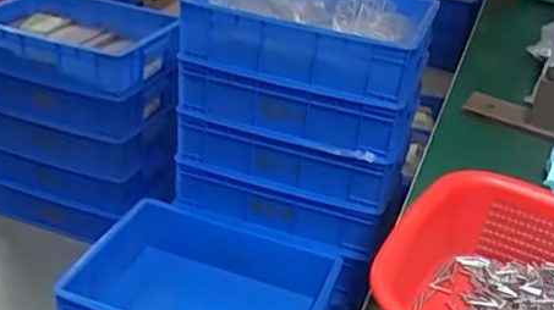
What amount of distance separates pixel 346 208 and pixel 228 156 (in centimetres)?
23.3

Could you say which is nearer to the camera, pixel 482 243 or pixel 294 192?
pixel 482 243

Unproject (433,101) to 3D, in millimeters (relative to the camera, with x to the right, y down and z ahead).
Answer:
(510, -173, 2241)

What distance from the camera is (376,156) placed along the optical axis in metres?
1.156

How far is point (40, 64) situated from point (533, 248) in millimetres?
1213

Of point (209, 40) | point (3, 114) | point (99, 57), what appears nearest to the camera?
point (209, 40)

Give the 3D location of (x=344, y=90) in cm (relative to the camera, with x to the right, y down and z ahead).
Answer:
(11.0, -10.5, 112.7)

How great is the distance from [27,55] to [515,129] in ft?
3.573

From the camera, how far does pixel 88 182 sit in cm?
160.5

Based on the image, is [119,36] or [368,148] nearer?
[368,148]

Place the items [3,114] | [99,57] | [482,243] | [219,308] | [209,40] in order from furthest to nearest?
1. [3,114]
2. [99,57]
3. [219,308]
4. [209,40]
5. [482,243]

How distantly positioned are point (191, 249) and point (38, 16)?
2.401 feet

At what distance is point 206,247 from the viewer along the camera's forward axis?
4.376 feet

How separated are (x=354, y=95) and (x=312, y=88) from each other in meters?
0.071

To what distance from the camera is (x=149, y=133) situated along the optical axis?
1592 millimetres

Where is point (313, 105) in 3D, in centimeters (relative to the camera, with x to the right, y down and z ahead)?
(6.2, -8.3, 116.1)

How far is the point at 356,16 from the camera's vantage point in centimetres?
119.7

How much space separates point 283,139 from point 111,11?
26.18 inches

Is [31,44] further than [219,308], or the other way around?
[31,44]

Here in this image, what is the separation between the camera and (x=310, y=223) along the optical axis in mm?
1259

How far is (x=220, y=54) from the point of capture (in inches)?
45.78

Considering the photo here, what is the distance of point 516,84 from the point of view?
101.5cm

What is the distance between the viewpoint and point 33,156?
160.7 centimetres
